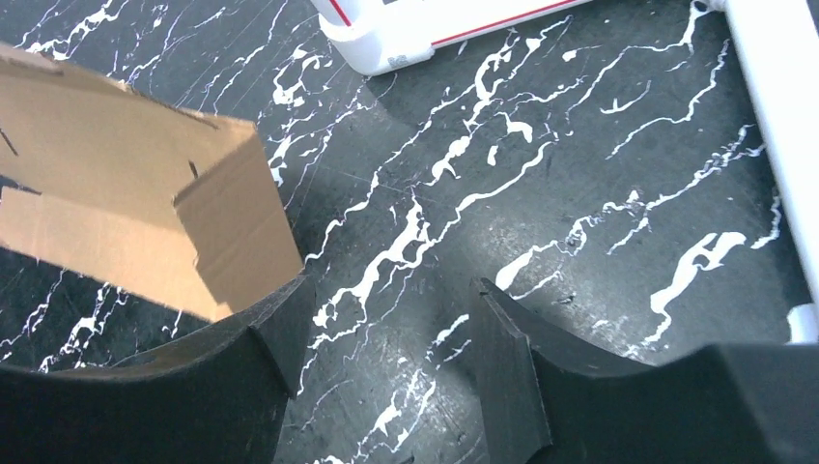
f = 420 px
<question>In this picture, the cardboard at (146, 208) is left of the gripper or right?</question>
<answer>Left.</answer>
<question>What is the forward (approach-axis) distance from the jaw tips to the cardboard? Roughly is fine.</question>
<answer>10 centimetres.</answer>
